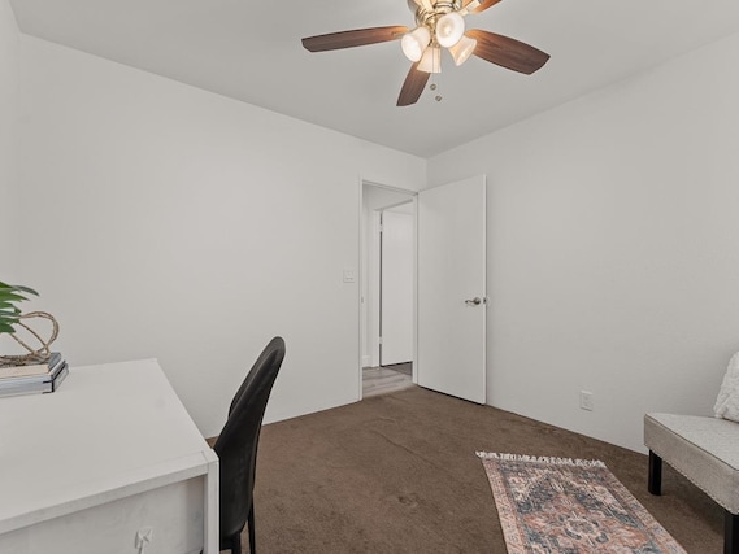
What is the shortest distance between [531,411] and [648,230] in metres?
1.58

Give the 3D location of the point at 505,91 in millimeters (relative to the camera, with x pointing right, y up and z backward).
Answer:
(950, 1296, -2620)

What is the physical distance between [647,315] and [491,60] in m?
1.85

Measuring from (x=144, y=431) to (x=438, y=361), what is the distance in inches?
121

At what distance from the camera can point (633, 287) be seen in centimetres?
245

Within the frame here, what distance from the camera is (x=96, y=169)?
2.22 meters

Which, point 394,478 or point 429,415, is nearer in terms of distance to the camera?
point 394,478

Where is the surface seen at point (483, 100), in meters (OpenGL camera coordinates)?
(0.83, 1.29, -2.75)

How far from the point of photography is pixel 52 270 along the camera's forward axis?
2.08m

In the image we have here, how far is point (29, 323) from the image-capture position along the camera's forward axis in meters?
2.04

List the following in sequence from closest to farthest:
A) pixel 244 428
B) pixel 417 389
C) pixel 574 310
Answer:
1. pixel 244 428
2. pixel 574 310
3. pixel 417 389

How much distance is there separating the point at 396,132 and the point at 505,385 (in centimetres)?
240

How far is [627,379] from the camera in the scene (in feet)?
8.12

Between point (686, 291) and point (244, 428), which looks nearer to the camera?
point (244, 428)

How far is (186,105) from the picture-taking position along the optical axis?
8.32ft

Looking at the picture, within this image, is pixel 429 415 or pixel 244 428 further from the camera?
pixel 429 415

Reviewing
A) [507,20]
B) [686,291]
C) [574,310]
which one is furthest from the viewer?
[574,310]

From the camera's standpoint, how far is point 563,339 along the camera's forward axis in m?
2.81

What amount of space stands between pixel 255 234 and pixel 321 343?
106cm

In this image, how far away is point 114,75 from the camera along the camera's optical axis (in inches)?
89.7

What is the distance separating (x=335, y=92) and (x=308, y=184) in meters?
0.77

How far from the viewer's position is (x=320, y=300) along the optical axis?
10.5ft

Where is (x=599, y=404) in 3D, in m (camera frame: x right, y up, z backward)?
(1.59, -0.88, -2.60)
